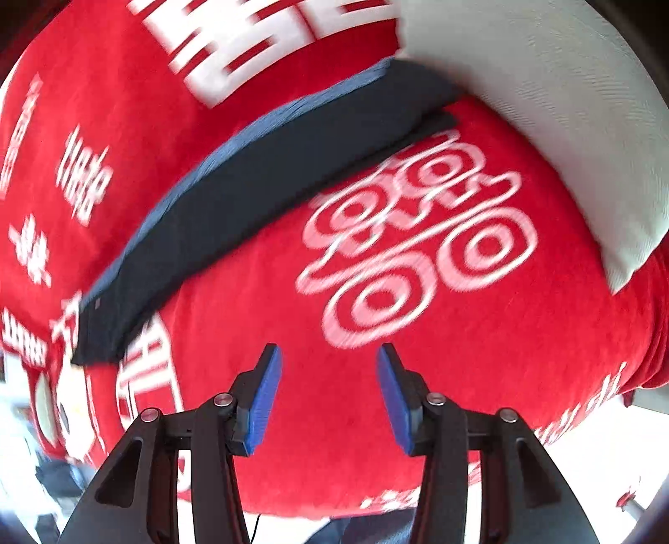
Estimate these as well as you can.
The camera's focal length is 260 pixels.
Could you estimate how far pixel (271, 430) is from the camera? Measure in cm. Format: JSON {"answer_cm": 17.3}
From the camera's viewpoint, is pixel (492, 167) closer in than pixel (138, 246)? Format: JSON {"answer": true}
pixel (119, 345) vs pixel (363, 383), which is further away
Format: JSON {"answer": "pixel (119, 345)"}
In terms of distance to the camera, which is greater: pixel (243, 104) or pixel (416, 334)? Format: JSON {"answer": "pixel (243, 104)"}
